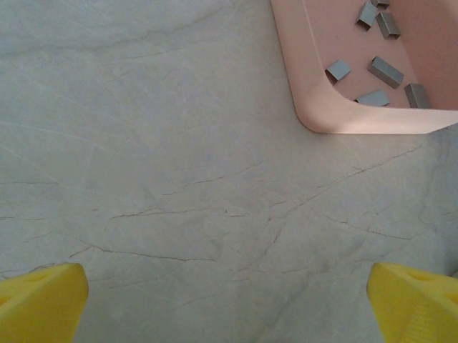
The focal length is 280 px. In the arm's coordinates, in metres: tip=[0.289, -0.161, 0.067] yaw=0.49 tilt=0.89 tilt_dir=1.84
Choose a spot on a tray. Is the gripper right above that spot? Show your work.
Tray: at (308, 86)
Going straight down, the gripper lands at: (200, 283)
Offset right in the picture ≈ 0.054 m
Offset up in the picture ≈ 0.106 m
Picture right, in the arm's axes = (cos(yaw), sin(yaw)) = (cos(0.49), sin(0.49)) = (0.882, 0.471)
Picture up, in the arm's axes = (-sin(yaw), cos(yaw)) = (-0.471, 0.882)
Move = offset right × picture right + offset up × picture up = 0.054 × (0.882, 0.471) + 0.106 × (-0.471, 0.882) = (-0.002, 0.119) m
New position = tip + move = (0.289, -0.161) + (-0.002, 0.119) = (0.287, -0.042) m
Distance to move = √((-0.002)² + 0.119²) = 0.119 m
Lined up (within 0.02 m)? 0.119 ≥ 0.02, so no
